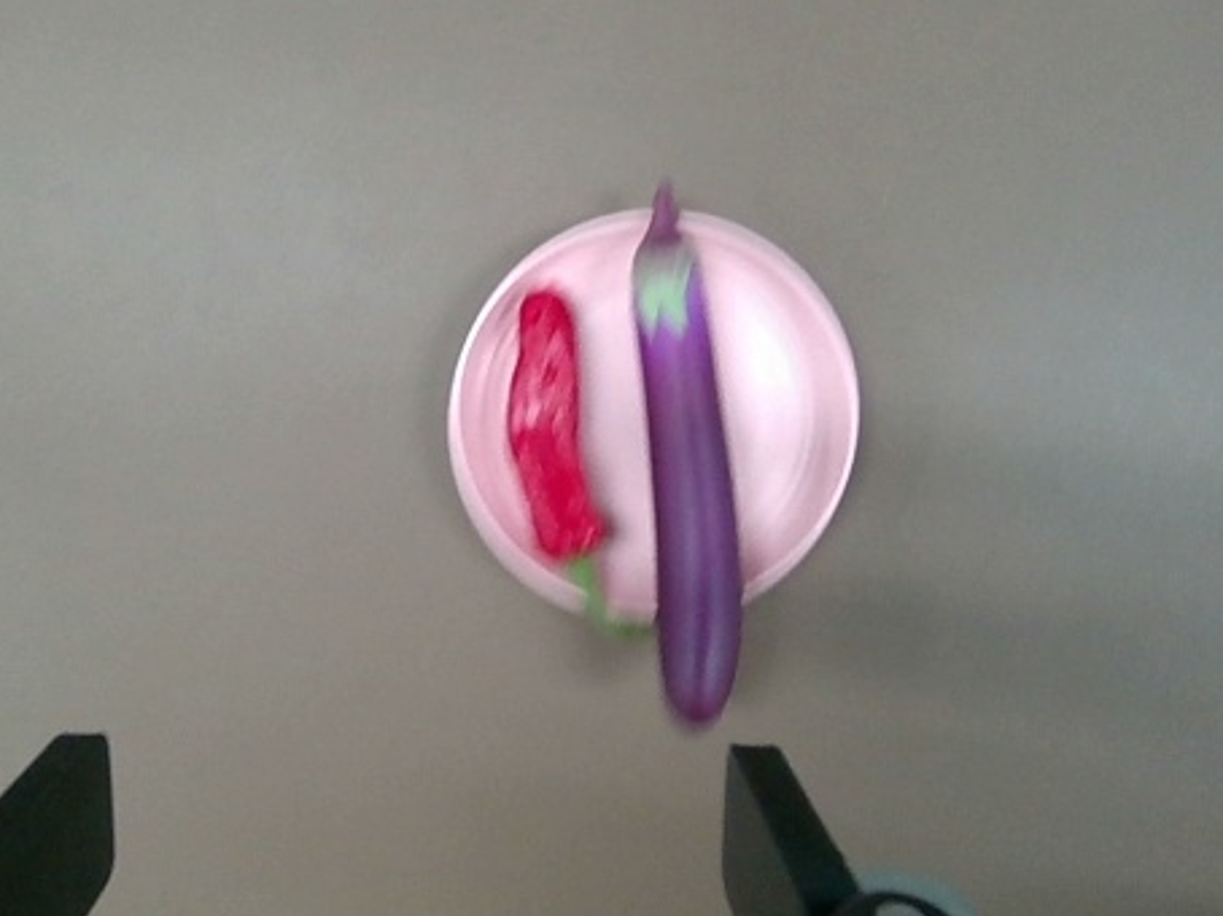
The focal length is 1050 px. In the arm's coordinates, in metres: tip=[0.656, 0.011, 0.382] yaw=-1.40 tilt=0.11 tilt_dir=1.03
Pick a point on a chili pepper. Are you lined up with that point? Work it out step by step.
Chili pepper: at (569, 526)
Spot straight below the gripper: (526, 517)
Error right in the image ≈ 0.022 m
Error up in the image ≈ -0.003 m
Image right, in the arm's axes = (cos(yaw), sin(yaw)) = (cos(-1.40), sin(-1.40)) = (0.170, -0.985)
Image up, in the arm's axes = (-sin(yaw), cos(yaw)) = (0.985, 0.170)
Move = error right × image right + error up × image up = 0.022 × (0.170, -0.985) + (-0.003) × (0.985, 0.170) = (0.001, -0.022) m
Target = tip + move = (0.656, 0.011) + (0.001, -0.022) = (0.657, -0.011) m
Length of the move = √(0.001² + (-0.022)²) = 0.022 m
Lined up (within 0.02 m)? 0.022 ≥ 0.02, so no
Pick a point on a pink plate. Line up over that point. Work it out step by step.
Pink plate: at (785, 359)
Spot straight below the gripper: (526, 517)
Error right in the image ≈ 0.131 m
Error up in the image ≈ 0.077 m
Image right, in the arm's axes = (cos(yaw), sin(yaw)) = (cos(-1.40), sin(-1.40)) = (0.170, -0.985)
Image up, in the arm's axes = (-sin(yaw), cos(yaw)) = (0.985, 0.170)
Move = error right × image right + error up × image up = 0.131 × (0.170, -0.985) + 0.077 × (0.985, 0.170) = (0.098, -0.116) m
Target = tip + move = (0.656, 0.011) + (0.098, -0.116) = (0.754, -0.105) m
Length of the move = √(0.098² + (-0.116)²) = 0.152 m
Lined up before the move (within 0.02 m)? 0.152 ≥ 0.02, so no
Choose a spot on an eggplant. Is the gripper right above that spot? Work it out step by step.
Eggplant: at (701, 588)
Spot straight below the gripper: (526, 517)
Error right in the image ≈ 0.081 m
Error up in the image ≈ -0.028 m
Image right, in the arm's axes = (cos(yaw), sin(yaw)) = (cos(-1.40), sin(-1.40)) = (0.170, -0.985)
Image up, in the arm's axes = (-sin(yaw), cos(yaw)) = (0.985, 0.170)
Move = error right × image right + error up × image up = 0.081 × (0.170, -0.985) + (-0.028) × (0.985, 0.170) = (-0.014, -0.085) m
Target = tip + move = (0.656, 0.011) + (-0.014, -0.085) = (0.642, -0.074) m
Length of the move = √((-0.014)² + (-0.085)²) = 0.086 m
Lined up (within 0.02 m)? 0.086 ≥ 0.02, so no
